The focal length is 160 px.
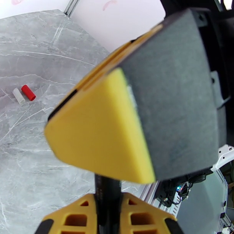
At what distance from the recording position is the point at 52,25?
0.501m

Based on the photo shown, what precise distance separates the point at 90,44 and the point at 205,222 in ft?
2.737

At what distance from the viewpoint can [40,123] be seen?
309mm

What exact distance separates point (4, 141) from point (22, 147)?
0.040 m

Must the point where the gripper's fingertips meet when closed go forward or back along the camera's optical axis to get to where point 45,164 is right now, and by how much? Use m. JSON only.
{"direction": "forward", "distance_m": 0.186}

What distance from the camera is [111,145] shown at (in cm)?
4.3

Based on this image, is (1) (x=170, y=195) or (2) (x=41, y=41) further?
(2) (x=41, y=41)

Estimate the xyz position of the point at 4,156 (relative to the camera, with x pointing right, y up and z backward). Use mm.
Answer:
(-203, -69, -231)

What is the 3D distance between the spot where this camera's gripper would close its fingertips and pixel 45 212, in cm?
21.8

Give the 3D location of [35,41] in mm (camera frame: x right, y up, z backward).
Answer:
(-248, 235, -410)

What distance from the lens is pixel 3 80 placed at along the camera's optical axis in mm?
294

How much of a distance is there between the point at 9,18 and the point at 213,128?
0.649 metres

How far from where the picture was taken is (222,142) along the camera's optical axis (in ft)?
0.196

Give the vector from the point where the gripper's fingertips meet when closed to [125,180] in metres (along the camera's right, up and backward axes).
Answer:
(0.004, 0.032, 0.043)

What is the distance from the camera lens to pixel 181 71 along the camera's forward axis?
0.040 metres

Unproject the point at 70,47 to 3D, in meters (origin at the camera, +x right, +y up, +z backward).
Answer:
(-0.153, 0.231, -0.487)

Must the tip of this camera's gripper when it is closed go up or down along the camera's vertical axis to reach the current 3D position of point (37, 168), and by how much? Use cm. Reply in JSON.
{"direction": "down", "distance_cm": 4.4}

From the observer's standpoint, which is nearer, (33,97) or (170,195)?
(33,97)

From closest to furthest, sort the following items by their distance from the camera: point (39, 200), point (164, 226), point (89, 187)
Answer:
1. point (164, 226)
2. point (39, 200)
3. point (89, 187)

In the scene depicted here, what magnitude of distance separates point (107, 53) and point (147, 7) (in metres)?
0.256

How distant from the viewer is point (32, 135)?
286 mm

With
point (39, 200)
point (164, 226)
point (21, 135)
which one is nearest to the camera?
point (164, 226)

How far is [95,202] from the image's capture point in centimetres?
7.6

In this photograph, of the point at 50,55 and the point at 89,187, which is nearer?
the point at 89,187

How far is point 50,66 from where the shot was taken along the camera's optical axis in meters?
0.398

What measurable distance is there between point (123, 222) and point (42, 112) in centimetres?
31.6

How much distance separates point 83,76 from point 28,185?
1.080ft
